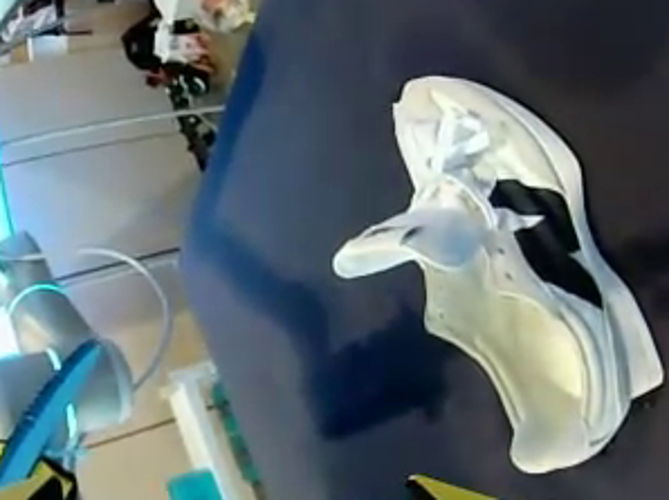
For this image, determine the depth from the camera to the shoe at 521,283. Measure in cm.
24.7 centimeters

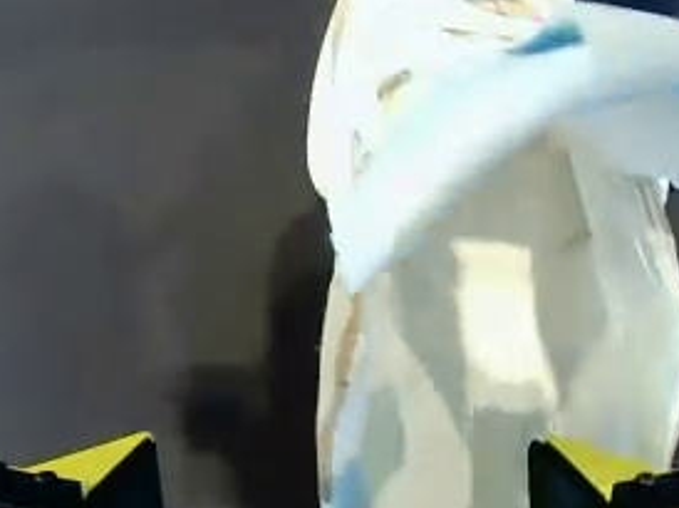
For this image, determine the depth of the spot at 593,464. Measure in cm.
8.3 centimeters

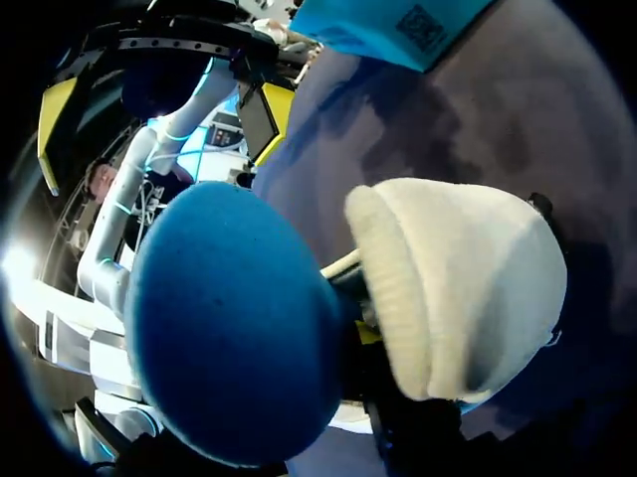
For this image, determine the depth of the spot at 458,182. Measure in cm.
12.7 centimeters

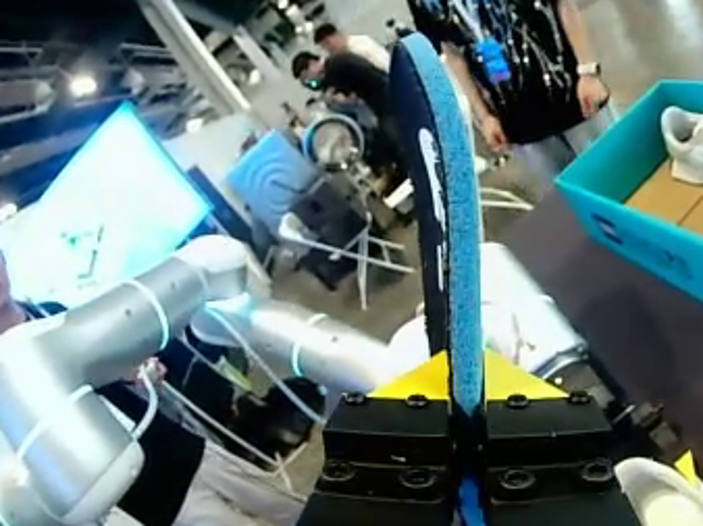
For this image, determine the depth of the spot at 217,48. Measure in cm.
688.8 centimeters

